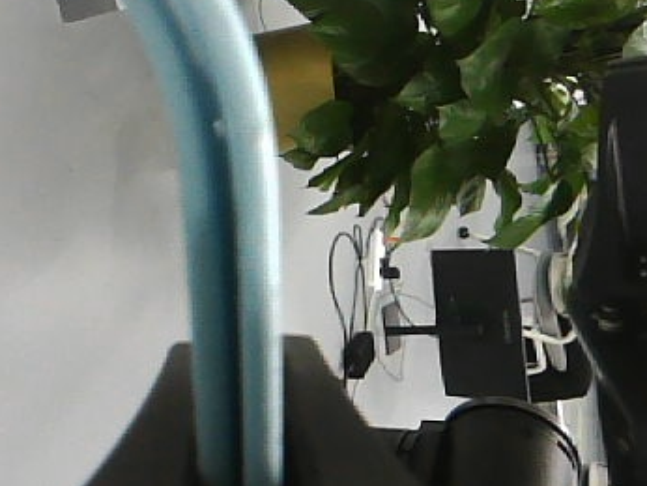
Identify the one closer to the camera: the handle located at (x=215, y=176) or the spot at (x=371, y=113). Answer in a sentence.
In the depth comparison of the handle located at (x=215, y=176) and the spot at (x=371, y=113), the closer one is the handle located at (x=215, y=176).
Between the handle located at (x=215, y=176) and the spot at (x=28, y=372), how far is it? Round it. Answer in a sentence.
Going straight from the spot at (x=28, y=372) to the handle located at (x=215, y=176) covers 137 cm.
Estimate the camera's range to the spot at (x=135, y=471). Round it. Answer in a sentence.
The estimated depth of the spot at (x=135, y=471) from the camera is 8 cm.
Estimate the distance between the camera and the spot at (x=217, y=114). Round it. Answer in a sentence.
In this image, the depth of the spot at (x=217, y=114) is roughly 9 cm.
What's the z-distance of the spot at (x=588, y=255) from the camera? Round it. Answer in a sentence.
From the lens, the spot at (x=588, y=255) is about 33 cm away.
